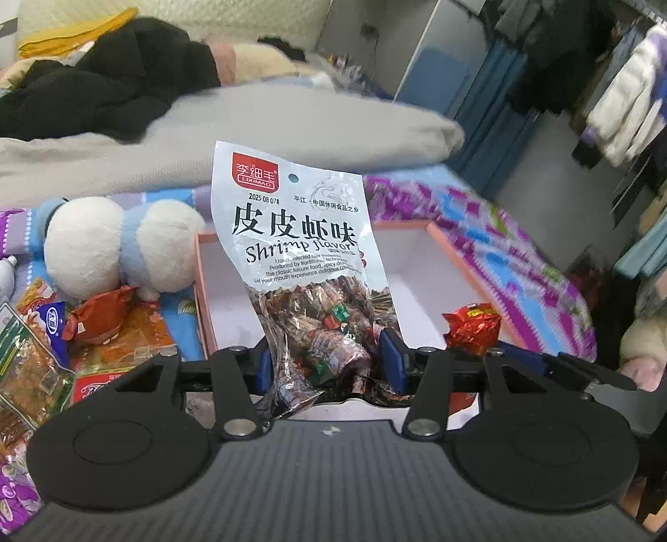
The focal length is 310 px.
the grey duvet at 250,125 distance from viewpoint (cm): 61.6
greater camera distance (the white-and-blue plush toy at 121,246, the shrimp-flavour snack bag at 292,234): white-and-blue plush toy
the surface at 534,75 vs the surface at 568,379 nearer camera: surface at 568,379
the surface at 134,191 camera depth (cm): 40.7
